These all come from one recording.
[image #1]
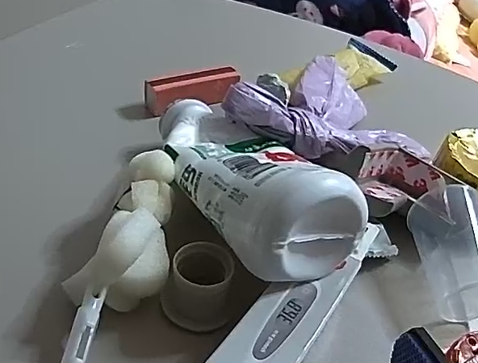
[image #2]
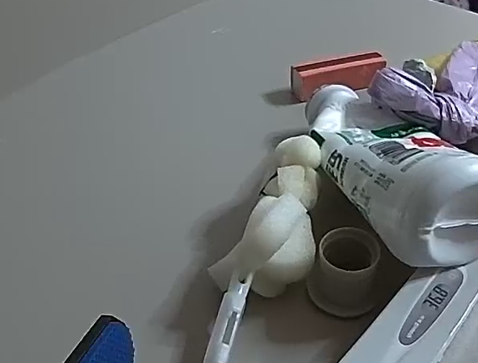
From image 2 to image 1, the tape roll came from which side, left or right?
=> right
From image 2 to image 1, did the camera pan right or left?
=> right
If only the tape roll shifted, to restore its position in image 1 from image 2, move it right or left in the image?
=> left
